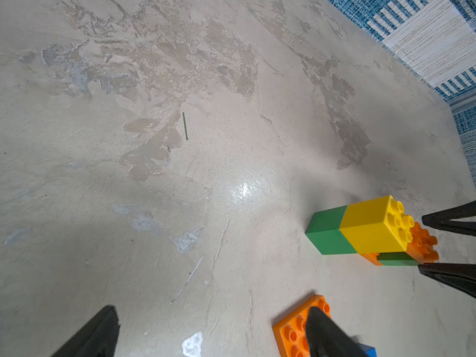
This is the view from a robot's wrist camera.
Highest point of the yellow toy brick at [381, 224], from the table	7.8 cm
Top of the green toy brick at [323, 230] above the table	3.6 cm
